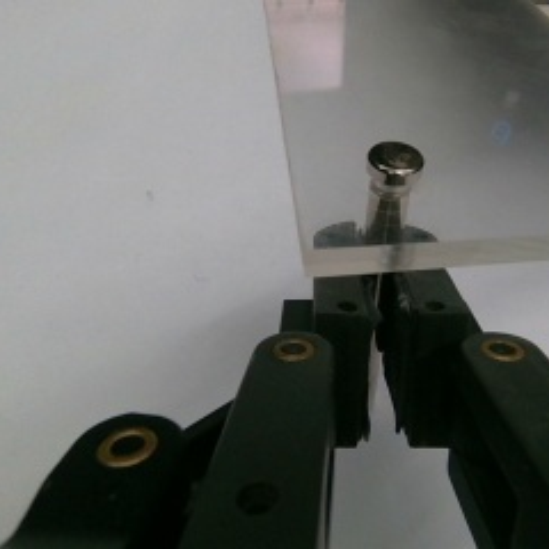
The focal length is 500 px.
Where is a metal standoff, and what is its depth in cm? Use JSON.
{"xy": [394, 161], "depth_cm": 8.9}
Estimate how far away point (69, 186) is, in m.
0.148
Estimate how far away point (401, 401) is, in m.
0.082
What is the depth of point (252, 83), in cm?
18.2
